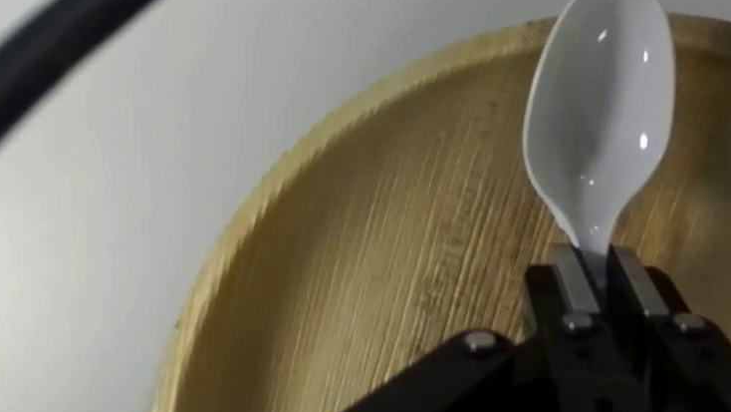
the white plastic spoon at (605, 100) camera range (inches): 6
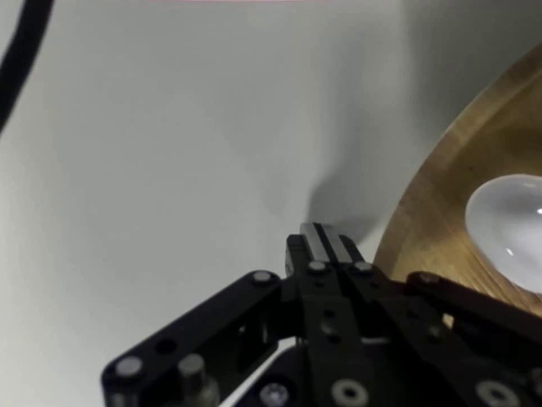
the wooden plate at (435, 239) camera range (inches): 6
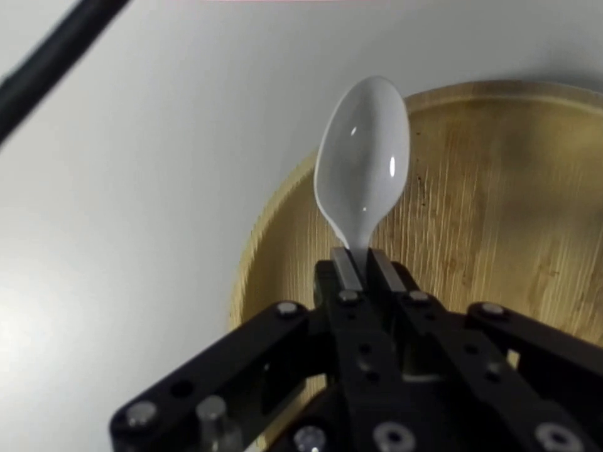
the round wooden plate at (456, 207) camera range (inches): 9
